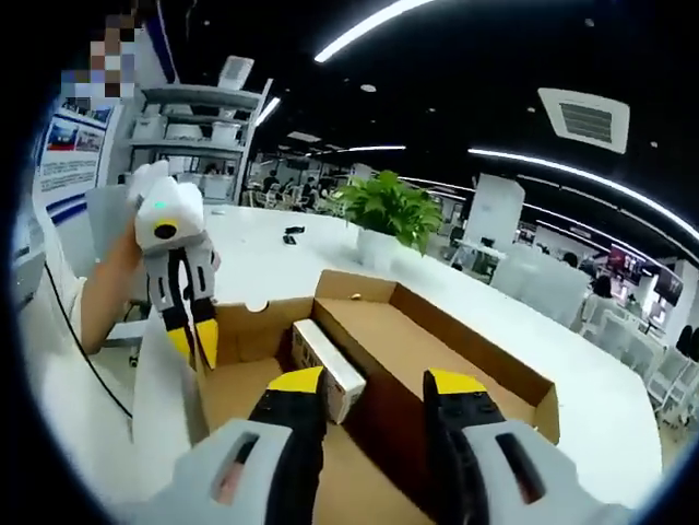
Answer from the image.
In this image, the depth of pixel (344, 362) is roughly twenty-two centimetres.
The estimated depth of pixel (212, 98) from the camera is one hundred forty-seven centimetres.
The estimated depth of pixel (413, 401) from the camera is seventeen centimetres.
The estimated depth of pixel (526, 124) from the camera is one hundred ninety-nine centimetres.
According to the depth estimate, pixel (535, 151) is two hundred fifty-two centimetres from the camera.
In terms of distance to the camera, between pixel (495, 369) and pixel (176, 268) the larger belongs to pixel (495, 369).
